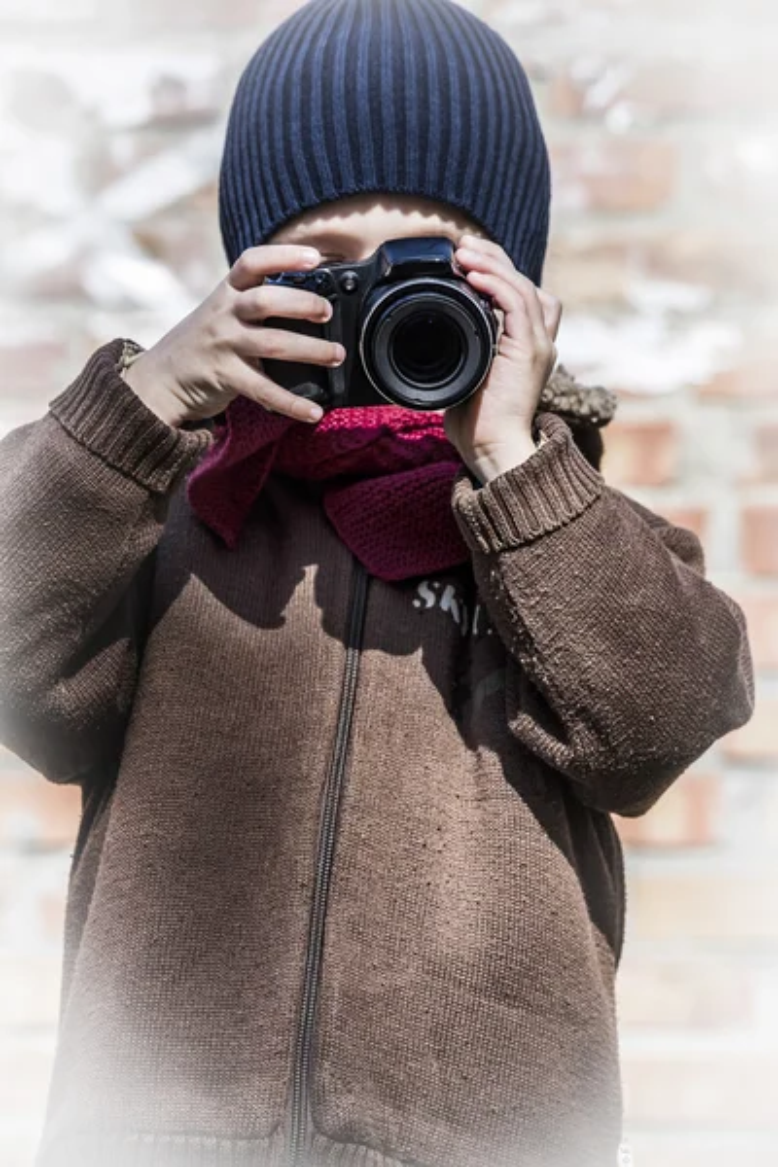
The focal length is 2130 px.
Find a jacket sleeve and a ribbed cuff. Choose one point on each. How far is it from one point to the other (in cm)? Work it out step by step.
Jacket sleeve: at (603, 627), depth ≈ 109.2 cm
Ribbed cuff: at (125, 424), depth ≈ 109.9 cm
Difference across the image ≈ 26.7 cm
Depth difference = 109.9 − 109.2 = 0.7 cm
Distance = √(difference across the image² + depth difference²) = √(26.7² + 0.7²) = 26.7 cm
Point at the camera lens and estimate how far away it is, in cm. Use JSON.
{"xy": [426, 349], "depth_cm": 111.7}
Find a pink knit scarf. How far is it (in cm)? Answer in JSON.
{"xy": [354, 475], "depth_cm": 119.2}
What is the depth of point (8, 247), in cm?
154.9
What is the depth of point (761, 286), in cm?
154.2
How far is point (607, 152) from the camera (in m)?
1.543
